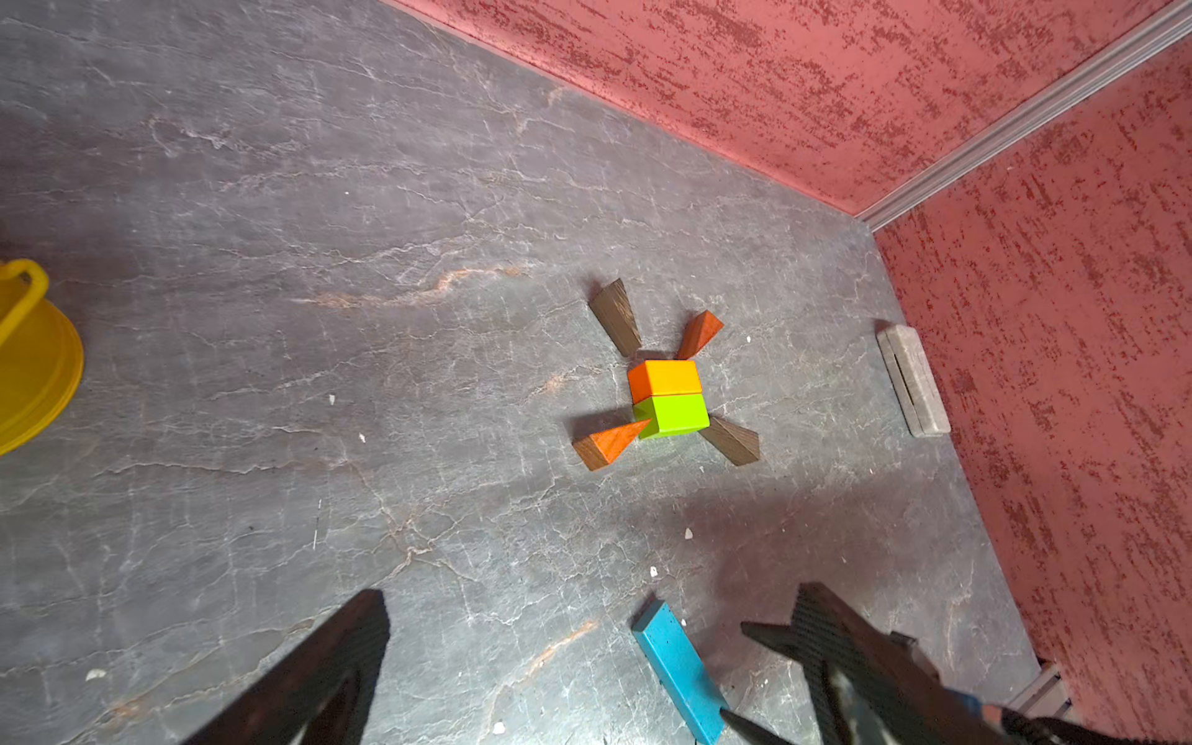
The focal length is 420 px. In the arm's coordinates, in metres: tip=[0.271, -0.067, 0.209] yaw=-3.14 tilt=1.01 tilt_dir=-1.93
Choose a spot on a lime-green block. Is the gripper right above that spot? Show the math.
Lime-green block: pixel (677, 412)
Spot straight below the gripper: (429, 593)
Offset right in the image ≈ 0.179 m
Offset up in the image ≈ 0.131 m
Image right, in the arm's axes = (cos(yaw), sin(yaw)) = (cos(-3.14), sin(-3.14)) = (-1.000, -0.002)
Image up, in the arm's axes = (-sin(yaw), cos(yaw)) = (0.002, -1.000)
Move = offset right × image right + offset up × image up = 0.179 × (-1.000, -0.002) + 0.131 × (0.002, -1.000) = (-0.179, -0.131) m
Target = tip + move = (0.271, -0.067) + (-0.179, -0.131) = (0.092, -0.198) m
Distance to move = √((-0.179)² + (-0.131)²) = 0.222 m
Lined up (within 0.02 m)? 0.222 ≥ 0.02, so no
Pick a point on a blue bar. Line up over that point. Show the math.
Blue bar: pixel (677, 663)
Spot straight below the gripper: (429, 593)
Offset right in the image ≈ 0.175 m
Offset up in the image ≈ -0.043 m
Image right, in the arm's axes = (cos(yaw), sin(yaw)) = (cos(-3.14), sin(-3.14)) = (-1.000, -0.002)
Image up, in the arm's axes = (-sin(yaw), cos(yaw)) = (0.002, -1.000)
Move = offset right × image right + offset up × image up = 0.175 × (-1.000, -0.002) + (-0.043) × (0.002, -1.000) = (-0.175, 0.043) m
Target = tip + move = (0.271, -0.067) + (-0.175, 0.043) = (0.096, -0.024) m
Distance to move = √((-0.175)² + 0.043²) = 0.180 m
Lined up to begin with (within 0.02 m)? 0.180 ≥ 0.02, so no
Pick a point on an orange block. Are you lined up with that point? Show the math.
Orange block: pixel (660, 376)
Spot straight below the gripper: (429, 593)
Offset right in the image ≈ 0.163 m
Offset up in the image ≈ 0.159 m
Image right, in the arm's axes = (cos(yaw), sin(yaw)) = (cos(-3.14), sin(-3.14)) = (-1.000, -0.002)
Image up, in the arm's axes = (-sin(yaw), cos(yaw)) = (0.002, -1.000)
Move = offset right × image right + offset up × image up = 0.163 × (-1.000, -0.002) + 0.159 × (0.002, -1.000) = (-0.163, -0.159) m
Target = tip + move = (0.271, -0.067) + (-0.163, -0.159) = (0.108, -0.226) m
Distance to move = √((-0.163)² + (-0.159)²) = 0.228 m
Lined up (within 0.02 m)? 0.228 ≥ 0.02, so no
